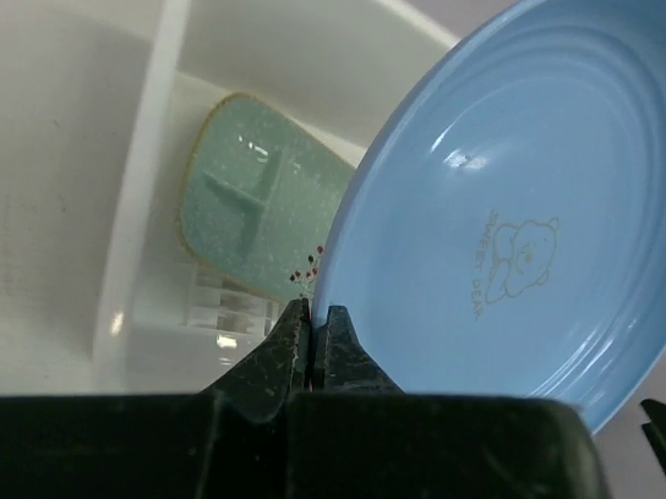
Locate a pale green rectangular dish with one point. column 262, row 208
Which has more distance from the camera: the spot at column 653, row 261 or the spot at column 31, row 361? spot at column 31, row 361
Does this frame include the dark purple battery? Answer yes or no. No
